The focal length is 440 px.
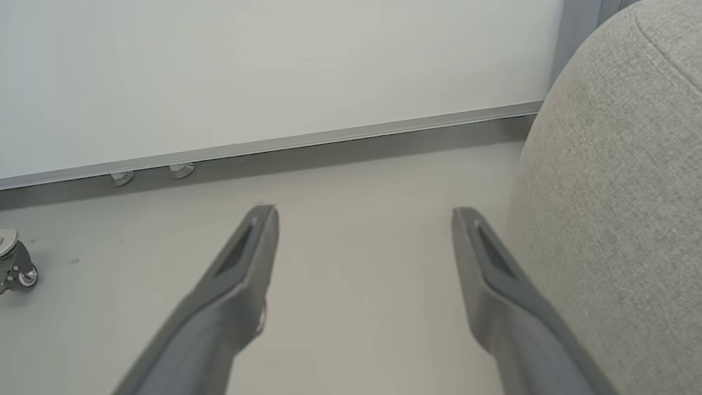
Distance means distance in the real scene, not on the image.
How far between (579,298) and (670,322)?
0.183 ft

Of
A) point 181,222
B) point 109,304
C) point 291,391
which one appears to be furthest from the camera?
point 181,222

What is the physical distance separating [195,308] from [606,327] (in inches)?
7.00

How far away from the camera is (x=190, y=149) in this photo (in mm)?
567

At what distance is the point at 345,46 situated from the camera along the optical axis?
0.47 m

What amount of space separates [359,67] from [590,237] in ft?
1.15

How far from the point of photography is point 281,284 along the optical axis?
1.605 ft

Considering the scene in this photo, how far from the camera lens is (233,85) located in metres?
0.50

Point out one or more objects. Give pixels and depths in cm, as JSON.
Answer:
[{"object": "caster wheel", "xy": [15, 276], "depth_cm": 51.7}, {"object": "pale wall panel", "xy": [180, 24], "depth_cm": 44.4}]

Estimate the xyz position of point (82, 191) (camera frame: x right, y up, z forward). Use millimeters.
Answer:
(-412, 9, 658)

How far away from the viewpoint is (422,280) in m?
0.46

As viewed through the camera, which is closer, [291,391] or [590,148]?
[590,148]

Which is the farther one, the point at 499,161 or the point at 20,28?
the point at 499,161

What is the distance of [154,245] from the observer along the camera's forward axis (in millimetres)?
560

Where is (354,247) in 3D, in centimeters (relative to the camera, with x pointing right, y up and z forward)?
(0.5, -5.8, 50.6)

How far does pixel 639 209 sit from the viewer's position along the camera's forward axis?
0.17 m

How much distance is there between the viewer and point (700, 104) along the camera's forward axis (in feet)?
0.53

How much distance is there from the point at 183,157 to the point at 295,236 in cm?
19.1
